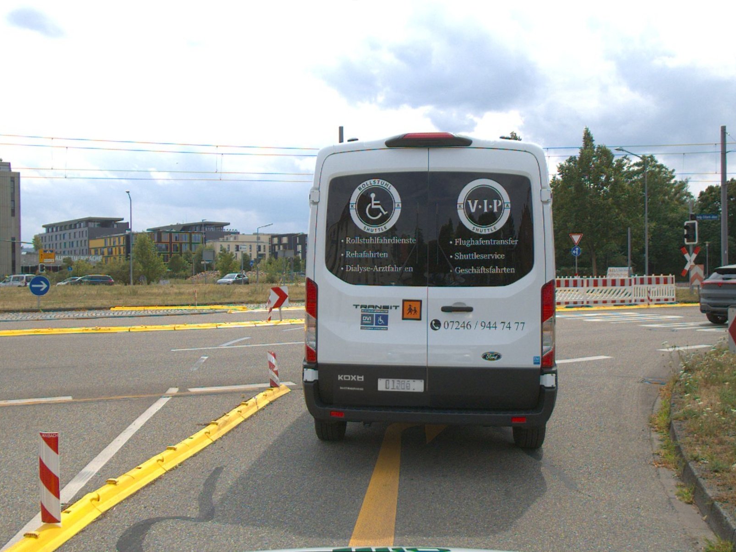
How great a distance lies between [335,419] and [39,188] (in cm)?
252

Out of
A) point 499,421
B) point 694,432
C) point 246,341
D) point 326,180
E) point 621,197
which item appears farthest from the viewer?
point 621,197

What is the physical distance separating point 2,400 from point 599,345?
34.0 ft

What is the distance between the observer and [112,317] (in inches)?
821

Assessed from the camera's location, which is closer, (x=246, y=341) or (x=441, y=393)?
(x=441, y=393)

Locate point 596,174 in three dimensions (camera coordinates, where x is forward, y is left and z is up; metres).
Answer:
(58.74, -17.96, 7.62)

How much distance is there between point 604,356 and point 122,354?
27.1 ft

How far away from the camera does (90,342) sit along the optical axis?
48.6 ft

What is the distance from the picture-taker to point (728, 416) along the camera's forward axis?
642 centimetres

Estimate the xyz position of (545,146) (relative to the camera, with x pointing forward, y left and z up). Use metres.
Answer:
(5.51, -1.31, 0.92)

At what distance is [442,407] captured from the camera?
17.8 ft

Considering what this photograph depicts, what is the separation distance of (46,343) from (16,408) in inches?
274

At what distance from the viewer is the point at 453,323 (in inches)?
213

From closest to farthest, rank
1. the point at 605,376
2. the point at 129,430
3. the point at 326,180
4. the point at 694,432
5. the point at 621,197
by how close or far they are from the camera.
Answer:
the point at 326,180, the point at 694,432, the point at 129,430, the point at 605,376, the point at 621,197

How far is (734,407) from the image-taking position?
23.4 feet

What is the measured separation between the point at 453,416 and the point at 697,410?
2.88 metres

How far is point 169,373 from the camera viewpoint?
35.1ft

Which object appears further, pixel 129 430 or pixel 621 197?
pixel 621 197

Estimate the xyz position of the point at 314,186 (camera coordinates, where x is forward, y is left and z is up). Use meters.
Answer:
(5.65, 0.41, 0.65)

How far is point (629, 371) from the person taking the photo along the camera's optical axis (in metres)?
11.0

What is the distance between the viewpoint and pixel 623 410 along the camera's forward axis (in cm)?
810

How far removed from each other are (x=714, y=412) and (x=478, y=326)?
7.58ft

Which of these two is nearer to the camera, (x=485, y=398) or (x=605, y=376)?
(x=485, y=398)
